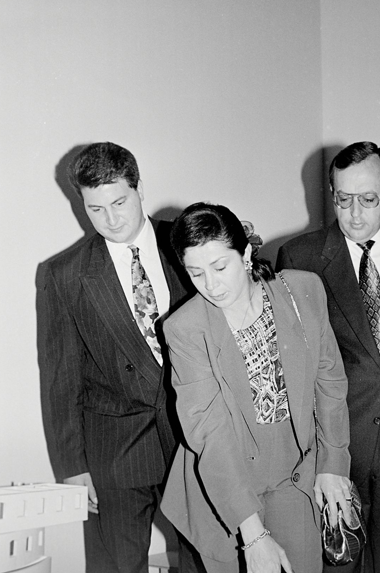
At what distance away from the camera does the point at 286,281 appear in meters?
1.91

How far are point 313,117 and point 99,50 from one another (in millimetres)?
1773

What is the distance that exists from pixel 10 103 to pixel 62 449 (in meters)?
1.11

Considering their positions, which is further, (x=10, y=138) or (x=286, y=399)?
(x=10, y=138)

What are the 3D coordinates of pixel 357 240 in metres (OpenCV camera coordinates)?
(0.46, -0.12, 2.28)

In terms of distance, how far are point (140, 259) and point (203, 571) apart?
0.85m

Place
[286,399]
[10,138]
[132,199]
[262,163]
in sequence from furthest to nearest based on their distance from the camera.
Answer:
[262,163] → [10,138] → [132,199] → [286,399]

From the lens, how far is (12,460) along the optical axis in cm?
262

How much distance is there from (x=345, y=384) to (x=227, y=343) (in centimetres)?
32

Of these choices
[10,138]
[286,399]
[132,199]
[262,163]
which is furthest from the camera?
[262,163]

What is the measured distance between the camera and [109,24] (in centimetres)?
312

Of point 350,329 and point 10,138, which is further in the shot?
point 10,138

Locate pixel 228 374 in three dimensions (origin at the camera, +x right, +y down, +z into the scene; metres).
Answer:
(0.08, 0.19, 1.78)

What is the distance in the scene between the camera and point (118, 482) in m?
2.30

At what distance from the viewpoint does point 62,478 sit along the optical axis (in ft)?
8.71

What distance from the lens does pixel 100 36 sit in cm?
307

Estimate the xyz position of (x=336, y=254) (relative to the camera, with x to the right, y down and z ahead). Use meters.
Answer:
(0.40, -0.09, 2.28)

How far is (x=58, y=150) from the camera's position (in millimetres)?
2849

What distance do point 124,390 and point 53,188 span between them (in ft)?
2.81

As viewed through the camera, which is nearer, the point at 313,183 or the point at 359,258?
the point at 359,258

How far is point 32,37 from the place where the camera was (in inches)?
109

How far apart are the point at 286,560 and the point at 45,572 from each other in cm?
64

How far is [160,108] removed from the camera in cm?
338
